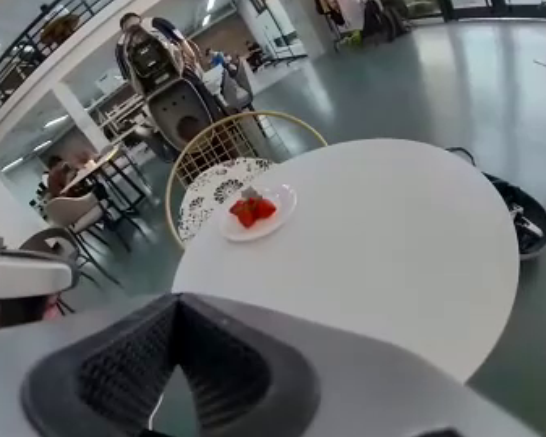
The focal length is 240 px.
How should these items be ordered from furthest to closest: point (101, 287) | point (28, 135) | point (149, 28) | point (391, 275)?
point (28, 135) → point (101, 287) → point (149, 28) → point (391, 275)

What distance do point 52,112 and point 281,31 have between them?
505.5 centimetres

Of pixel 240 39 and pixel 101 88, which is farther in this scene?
pixel 240 39

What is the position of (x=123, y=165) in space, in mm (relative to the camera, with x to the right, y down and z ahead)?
(-2007, -700, 2861)

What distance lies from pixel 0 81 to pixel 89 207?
14.899 ft

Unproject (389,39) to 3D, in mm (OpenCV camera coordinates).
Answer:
(1885, -2435, 3095)

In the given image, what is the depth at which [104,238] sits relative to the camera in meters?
2.286

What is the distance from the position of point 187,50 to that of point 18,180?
4941 millimetres

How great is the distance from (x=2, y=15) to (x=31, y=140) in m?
2.667

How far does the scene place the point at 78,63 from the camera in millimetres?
2768

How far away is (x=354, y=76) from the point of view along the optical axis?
2921mm

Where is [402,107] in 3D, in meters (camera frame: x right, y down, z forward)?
(1.196, -0.911, 2.073)

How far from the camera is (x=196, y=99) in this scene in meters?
1.281

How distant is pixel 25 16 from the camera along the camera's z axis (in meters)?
1.881

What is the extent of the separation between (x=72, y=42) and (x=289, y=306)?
16.551 feet

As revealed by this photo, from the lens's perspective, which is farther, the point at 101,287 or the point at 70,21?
the point at 70,21

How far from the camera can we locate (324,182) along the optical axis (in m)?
0.461

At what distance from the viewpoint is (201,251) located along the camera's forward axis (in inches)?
17.59

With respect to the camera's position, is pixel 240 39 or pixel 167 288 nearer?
pixel 167 288

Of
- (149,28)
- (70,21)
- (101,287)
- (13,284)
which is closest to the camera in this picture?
(13,284)

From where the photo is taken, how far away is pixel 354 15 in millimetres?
3194

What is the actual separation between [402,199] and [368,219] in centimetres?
5.7

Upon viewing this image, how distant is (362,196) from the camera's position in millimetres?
397
